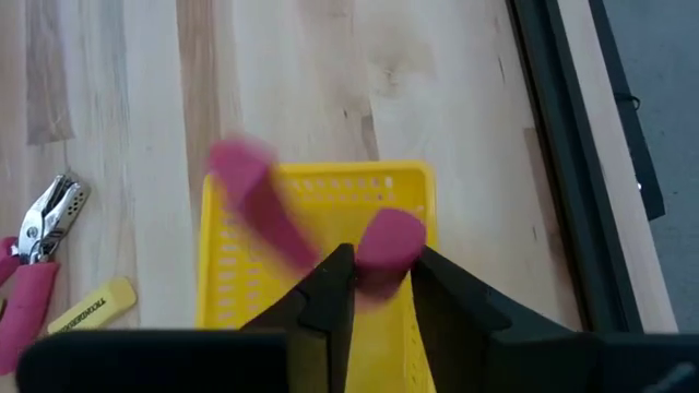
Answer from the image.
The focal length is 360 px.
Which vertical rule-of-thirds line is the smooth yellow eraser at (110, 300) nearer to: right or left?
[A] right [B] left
B
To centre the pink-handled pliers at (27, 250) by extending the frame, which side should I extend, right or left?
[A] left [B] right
A
